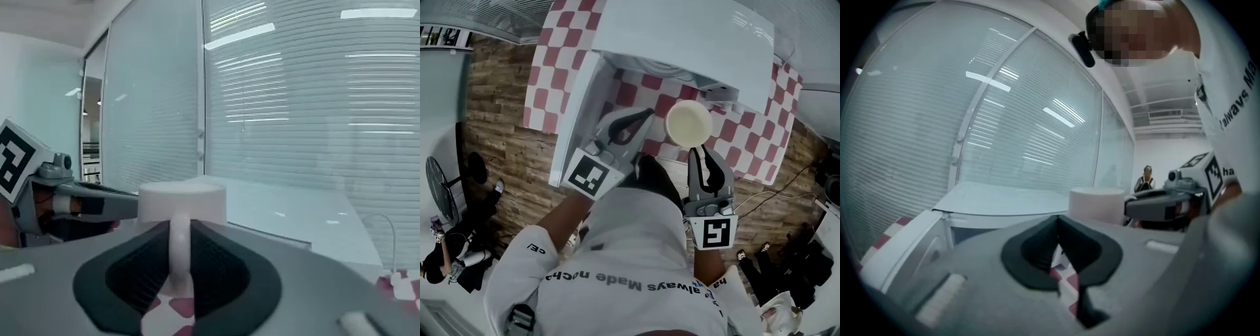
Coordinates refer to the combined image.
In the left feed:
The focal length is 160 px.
depth to point (38, 118): 1.469 meters
distance from camera to point (188, 15): 0.631 meters
dist point (166, 93) to point (317, 86): 0.699 meters
farther of point (326, 105) and point (166, 93): point (166, 93)
nearer of point (139, 37) and point (317, 86): point (317, 86)
viewer distance to point (71, 90): 1.755 meters
